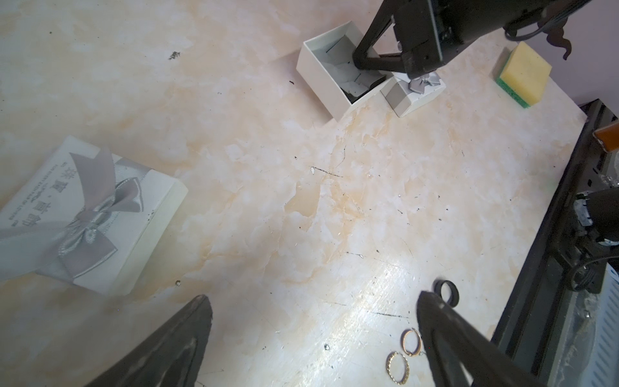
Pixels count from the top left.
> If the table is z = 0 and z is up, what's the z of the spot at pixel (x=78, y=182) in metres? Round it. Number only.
0.04
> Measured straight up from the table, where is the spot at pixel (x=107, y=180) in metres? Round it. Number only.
0.04
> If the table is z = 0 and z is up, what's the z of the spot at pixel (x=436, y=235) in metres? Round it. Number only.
0.00
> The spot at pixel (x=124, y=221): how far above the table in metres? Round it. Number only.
0.04
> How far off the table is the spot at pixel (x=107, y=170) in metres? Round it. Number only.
0.04
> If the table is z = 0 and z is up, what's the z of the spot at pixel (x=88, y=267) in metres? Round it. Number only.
0.04
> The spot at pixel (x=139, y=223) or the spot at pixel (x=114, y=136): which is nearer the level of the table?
spot at pixel (x=114, y=136)
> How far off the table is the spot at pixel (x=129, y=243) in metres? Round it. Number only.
0.04
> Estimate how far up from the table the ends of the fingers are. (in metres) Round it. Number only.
0.09
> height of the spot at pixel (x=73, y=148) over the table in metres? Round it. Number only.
0.04
